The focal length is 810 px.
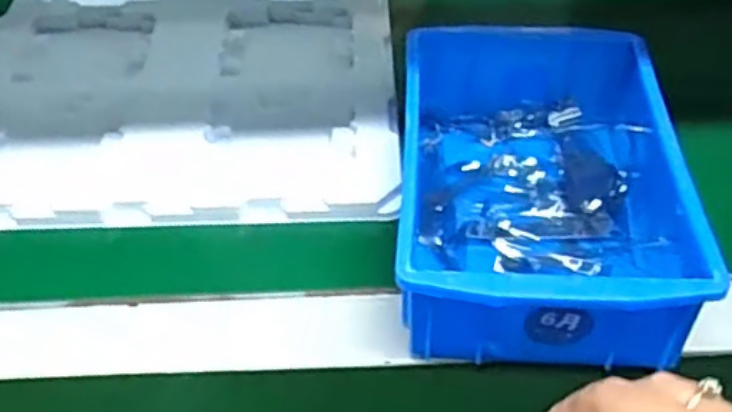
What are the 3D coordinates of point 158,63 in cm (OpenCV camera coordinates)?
(-13.9, -9.6, 53.8)

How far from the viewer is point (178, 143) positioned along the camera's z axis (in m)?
0.482

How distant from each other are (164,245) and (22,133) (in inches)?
4.52

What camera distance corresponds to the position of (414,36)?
0.464 m

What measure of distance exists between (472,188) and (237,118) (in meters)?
0.157

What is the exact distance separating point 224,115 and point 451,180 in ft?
0.502

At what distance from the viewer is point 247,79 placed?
530 mm

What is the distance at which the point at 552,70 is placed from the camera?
482mm

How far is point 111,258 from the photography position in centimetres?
48.1

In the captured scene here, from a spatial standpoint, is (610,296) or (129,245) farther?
(129,245)

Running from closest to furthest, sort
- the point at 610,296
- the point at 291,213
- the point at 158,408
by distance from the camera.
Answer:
the point at 610,296
the point at 158,408
the point at 291,213

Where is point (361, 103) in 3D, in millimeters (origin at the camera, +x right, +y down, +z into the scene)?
(-3, -63, 497)

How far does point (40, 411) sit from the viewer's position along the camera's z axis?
1.177 feet

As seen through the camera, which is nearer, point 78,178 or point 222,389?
point 222,389

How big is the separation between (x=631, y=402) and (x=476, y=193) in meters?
0.211

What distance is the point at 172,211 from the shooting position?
44.5 centimetres

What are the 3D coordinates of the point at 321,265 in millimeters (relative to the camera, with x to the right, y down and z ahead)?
(-27, 36, 486)

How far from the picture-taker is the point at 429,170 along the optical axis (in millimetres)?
461

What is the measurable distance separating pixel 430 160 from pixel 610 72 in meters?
0.119

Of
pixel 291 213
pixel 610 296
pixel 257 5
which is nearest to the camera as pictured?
pixel 610 296

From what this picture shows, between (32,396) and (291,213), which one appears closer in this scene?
(32,396)

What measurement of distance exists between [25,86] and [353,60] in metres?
0.218

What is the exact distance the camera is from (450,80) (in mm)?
488
